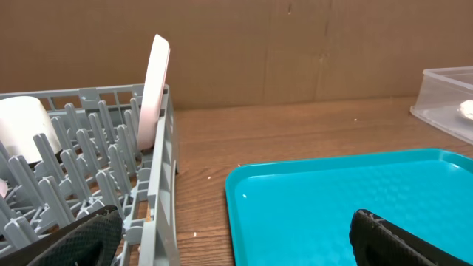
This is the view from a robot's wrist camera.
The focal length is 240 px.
<question>Does the teal serving tray @ x=294, y=199 lie left or right of the jaws?</question>
<answer>right</answer>
<question>Which is closer to your fingertips, the small white cup @ x=25, y=120 or the grey dish rack @ x=49, y=199?</question>
<answer>the grey dish rack</answer>
<question>How far forward, along the gripper's axis, is the teal serving tray @ x=294, y=199 from the tips of the jaws?</question>
<answer>7.6 inches</answer>
